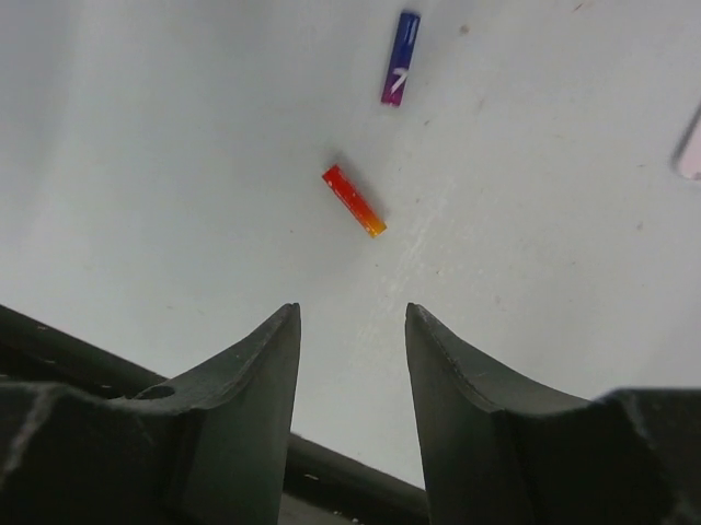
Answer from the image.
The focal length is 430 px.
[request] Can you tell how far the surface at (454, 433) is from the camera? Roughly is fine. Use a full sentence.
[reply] The z-distance from the camera to the surface at (454, 433) is 8 cm.
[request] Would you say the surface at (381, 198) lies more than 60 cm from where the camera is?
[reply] Nope
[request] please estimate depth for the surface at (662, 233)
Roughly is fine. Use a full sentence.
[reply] From the lens, the surface at (662, 233) is about 24 cm away.
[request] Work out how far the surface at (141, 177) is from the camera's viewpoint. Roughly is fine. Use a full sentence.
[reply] The surface at (141, 177) is at a depth of 23 cm.
